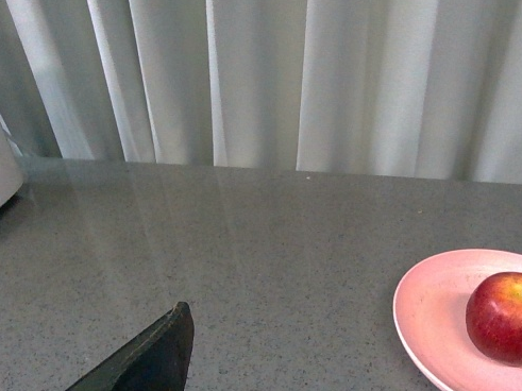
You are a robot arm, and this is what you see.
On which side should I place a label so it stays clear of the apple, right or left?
Left
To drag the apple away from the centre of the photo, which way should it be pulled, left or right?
Right
